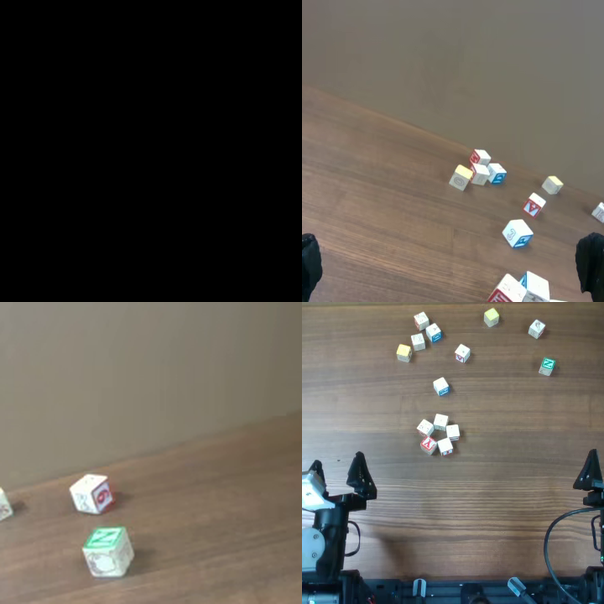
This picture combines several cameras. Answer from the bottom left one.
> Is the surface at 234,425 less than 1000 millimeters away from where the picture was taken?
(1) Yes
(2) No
1
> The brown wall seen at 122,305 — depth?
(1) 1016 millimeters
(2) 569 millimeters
2
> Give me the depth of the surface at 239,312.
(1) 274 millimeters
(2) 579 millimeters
2
